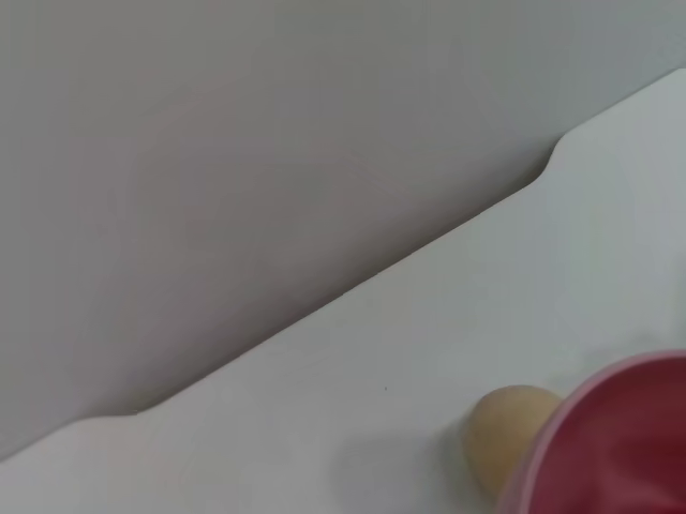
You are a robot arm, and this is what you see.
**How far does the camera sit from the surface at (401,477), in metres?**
0.354 metres

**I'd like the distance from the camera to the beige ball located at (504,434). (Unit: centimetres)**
31.3 centimetres

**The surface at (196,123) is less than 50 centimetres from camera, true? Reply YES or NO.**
YES

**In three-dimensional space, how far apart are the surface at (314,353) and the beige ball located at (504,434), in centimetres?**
14.1 centimetres

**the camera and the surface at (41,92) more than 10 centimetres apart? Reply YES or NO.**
YES

